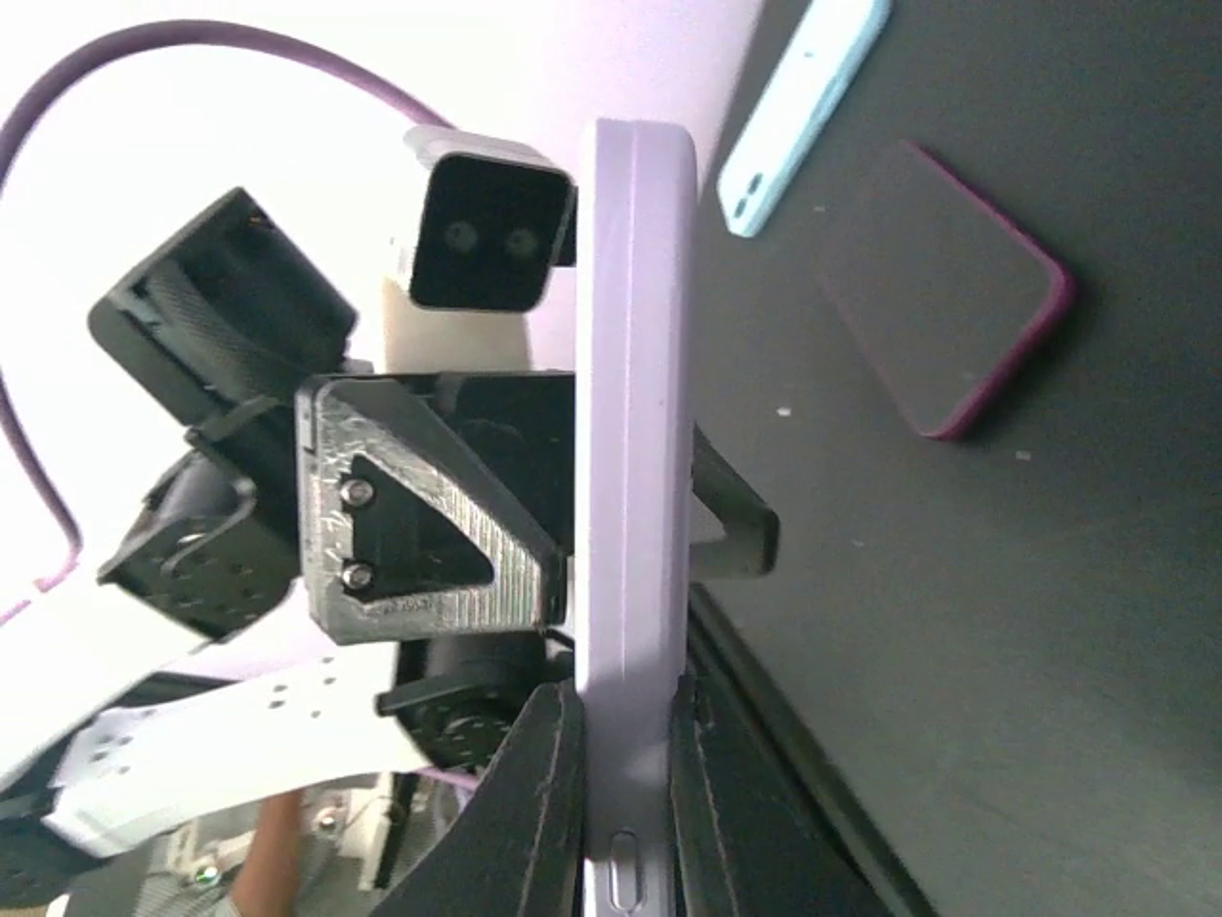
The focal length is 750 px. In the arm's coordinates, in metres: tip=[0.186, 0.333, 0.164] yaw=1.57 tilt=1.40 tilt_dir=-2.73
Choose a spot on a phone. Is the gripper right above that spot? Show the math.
Phone: at (944, 291)
Spot straight below the gripper: right of the picture
Gap right in the picture: about -0.032 m
Gap up in the picture: about 0.193 m
Picture right, in the arm's axes = (cos(yaw), sin(yaw)) = (cos(1.57), sin(1.57)) = (0.001, 1.000)
Picture up, in the arm's axes = (-sin(yaw), cos(yaw)) = (-1.000, 0.001)
Move = gap right * picture right + gap up * picture up = -0.032 * (0.001, 1.000) + 0.193 * (-1.000, 0.001) = (-0.193, -0.032) m
Target = tip + move = (0.186, 0.333) + (-0.193, -0.032) = (-0.007, 0.301) m
Distance to move = sqrt((-0.193)^2 + (-0.032)^2) = 0.196 m
Lined up (within 0.02 m)? 0.196 >= 0.02, so no
